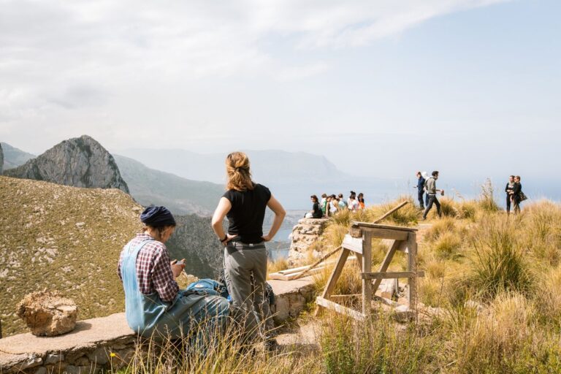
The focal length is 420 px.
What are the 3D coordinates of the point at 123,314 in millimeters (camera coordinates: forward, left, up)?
(4430, 1668, -1351)

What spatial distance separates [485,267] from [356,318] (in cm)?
300

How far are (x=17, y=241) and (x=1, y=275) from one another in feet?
12.9

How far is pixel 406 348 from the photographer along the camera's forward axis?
12.0 feet

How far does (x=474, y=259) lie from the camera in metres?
6.72

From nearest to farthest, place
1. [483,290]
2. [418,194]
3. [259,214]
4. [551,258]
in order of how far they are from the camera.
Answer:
1. [259,214]
2. [483,290]
3. [551,258]
4. [418,194]

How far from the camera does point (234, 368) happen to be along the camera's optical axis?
3070mm

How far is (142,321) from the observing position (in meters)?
3.59

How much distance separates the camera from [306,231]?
13953 millimetres

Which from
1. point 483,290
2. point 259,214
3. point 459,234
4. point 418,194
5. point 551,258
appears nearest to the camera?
point 259,214

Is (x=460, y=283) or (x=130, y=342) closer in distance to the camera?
(x=130, y=342)

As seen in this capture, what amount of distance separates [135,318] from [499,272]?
5241 millimetres

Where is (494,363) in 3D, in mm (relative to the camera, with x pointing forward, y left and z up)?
(3773, -1935, -1592)

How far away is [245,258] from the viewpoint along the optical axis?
13.3 feet

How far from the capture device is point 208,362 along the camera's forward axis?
306cm

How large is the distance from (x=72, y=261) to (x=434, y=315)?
87.0 ft

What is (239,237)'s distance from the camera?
4.04 meters

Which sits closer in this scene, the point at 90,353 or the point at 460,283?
the point at 90,353

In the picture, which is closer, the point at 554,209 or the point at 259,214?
the point at 259,214

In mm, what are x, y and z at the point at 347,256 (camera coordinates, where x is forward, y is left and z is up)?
(5344, -854, -882)

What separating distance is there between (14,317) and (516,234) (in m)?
21.6

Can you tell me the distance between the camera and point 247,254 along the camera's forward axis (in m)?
4.05

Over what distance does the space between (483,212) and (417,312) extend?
9970 millimetres
